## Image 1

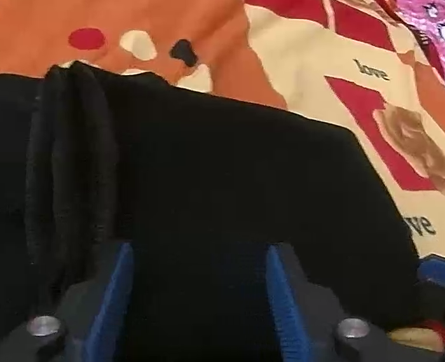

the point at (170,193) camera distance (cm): 14
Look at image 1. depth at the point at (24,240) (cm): 12
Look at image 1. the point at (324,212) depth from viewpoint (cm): 17
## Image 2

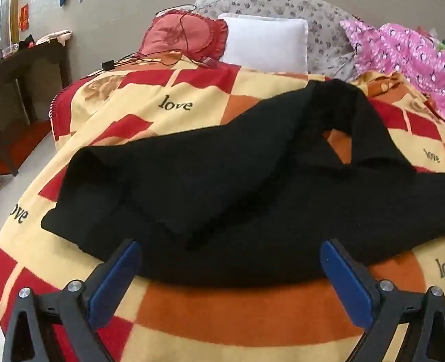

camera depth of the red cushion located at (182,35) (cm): 74
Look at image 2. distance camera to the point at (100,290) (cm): 6
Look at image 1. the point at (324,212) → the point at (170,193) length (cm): 7
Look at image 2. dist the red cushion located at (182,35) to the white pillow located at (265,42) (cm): 35
